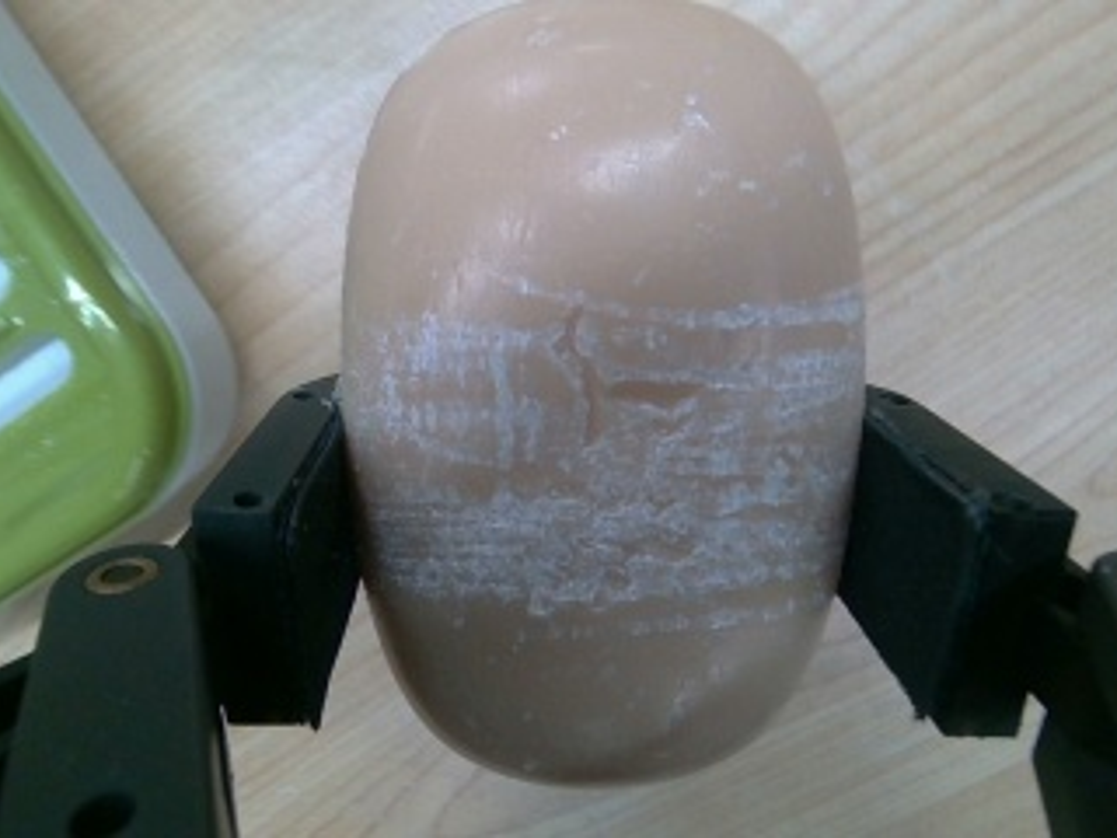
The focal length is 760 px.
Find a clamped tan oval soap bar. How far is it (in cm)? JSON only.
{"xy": [602, 382], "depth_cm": 7.1}
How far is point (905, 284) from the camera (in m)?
0.135
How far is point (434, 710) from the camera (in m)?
0.085
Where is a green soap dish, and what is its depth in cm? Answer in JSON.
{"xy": [5, 368], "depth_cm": 13.3}
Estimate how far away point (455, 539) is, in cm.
7.7
